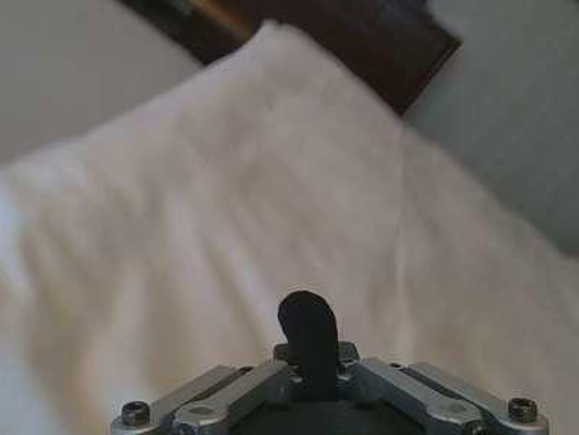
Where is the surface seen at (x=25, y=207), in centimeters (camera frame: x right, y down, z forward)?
(-15.0, -0.5, 32.7)

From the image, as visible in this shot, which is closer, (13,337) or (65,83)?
(13,337)

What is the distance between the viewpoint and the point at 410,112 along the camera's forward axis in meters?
3.359

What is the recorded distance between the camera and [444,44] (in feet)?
9.088

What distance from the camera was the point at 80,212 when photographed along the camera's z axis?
35.1 centimetres

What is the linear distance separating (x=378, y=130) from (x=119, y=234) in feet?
2.523

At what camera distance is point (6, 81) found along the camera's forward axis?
2.528ft

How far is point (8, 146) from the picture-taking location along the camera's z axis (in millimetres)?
658

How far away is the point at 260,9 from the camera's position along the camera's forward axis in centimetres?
282.7

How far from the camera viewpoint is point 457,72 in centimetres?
325.3

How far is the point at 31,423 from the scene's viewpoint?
0.732 feet

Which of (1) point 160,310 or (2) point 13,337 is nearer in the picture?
(2) point 13,337

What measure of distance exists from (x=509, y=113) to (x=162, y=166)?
318.3cm

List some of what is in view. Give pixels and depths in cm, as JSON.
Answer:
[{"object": "duvet", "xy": [175, 241], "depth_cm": 39.5}]

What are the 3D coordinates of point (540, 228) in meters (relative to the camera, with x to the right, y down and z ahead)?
(1.501, 0.067, 3.491)

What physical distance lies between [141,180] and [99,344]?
0.171 metres

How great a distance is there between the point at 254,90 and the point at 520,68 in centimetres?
276.9

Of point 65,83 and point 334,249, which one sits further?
point 65,83
